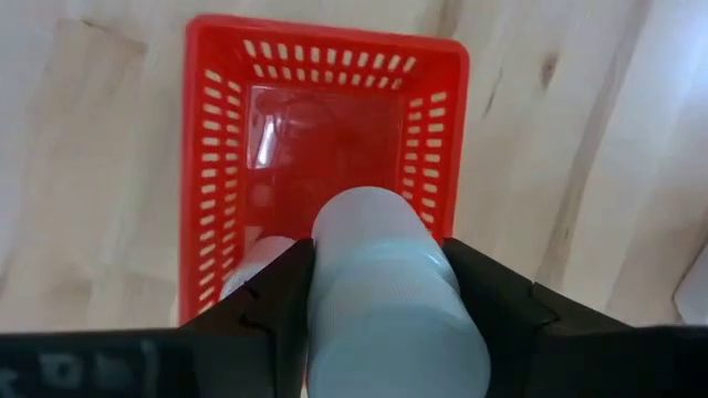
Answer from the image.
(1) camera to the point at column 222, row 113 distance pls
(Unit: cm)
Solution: 16.5 cm
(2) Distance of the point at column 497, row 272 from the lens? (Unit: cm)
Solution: 8.0 cm
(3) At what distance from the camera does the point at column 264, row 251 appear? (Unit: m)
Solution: 0.178 m
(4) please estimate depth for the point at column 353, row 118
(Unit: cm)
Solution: 20.0 cm
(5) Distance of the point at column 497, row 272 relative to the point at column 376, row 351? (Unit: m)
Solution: 0.034 m
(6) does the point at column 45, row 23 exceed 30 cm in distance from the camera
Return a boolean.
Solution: false
